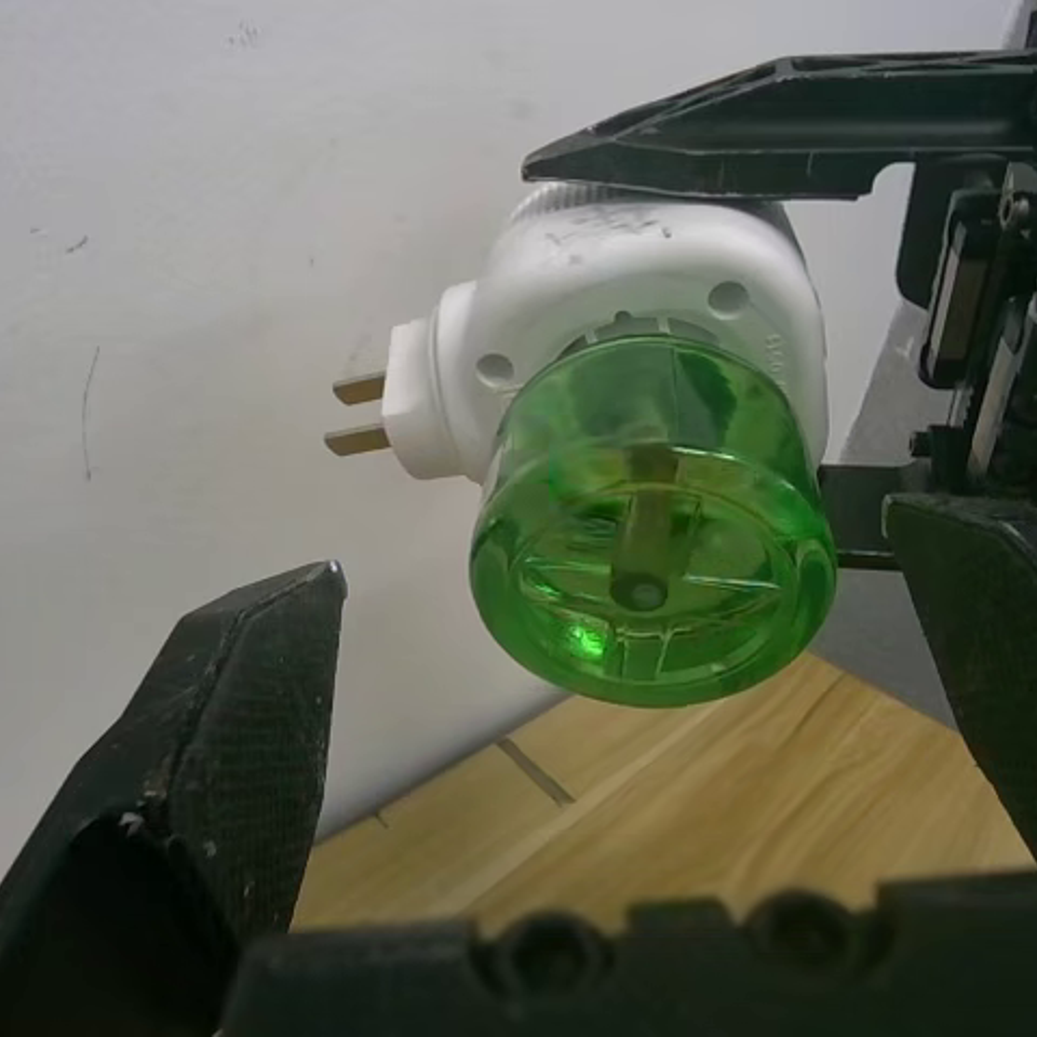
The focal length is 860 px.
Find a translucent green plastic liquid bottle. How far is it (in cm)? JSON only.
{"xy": [657, 562], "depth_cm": 10.4}
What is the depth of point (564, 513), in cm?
10.1
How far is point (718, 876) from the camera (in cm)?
34.7
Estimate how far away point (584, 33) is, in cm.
24.9
